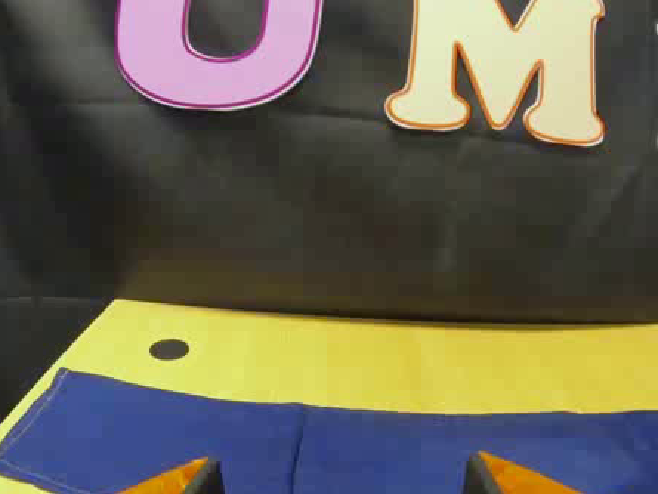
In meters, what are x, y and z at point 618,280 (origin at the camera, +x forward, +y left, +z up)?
(0.685, -0.485, -0.058)

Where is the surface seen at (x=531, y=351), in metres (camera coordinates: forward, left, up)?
(0.638, -0.299, -0.173)

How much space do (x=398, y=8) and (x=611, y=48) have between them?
0.338 m

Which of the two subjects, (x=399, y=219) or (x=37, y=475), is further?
(x=399, y=219)

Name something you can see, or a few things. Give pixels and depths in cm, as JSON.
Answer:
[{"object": "jeans", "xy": [380, 468], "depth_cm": 40.1}, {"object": "yellow table", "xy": [425, 357], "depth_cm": 61.9}]

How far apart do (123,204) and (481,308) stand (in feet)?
1.898

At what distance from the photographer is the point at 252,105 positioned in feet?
1.988

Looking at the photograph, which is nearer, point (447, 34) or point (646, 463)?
point (646, 463)

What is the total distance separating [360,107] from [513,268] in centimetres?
35.3

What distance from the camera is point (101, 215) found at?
0.667 meters

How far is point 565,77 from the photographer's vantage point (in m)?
0.581

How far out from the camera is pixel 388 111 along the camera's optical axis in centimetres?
60.4

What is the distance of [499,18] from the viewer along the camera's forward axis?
559 mm

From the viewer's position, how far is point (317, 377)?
562mm

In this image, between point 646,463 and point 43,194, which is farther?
point 43,194

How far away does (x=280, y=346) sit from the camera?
636mm

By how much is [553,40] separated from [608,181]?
0.255 m

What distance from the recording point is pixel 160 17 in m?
0.563
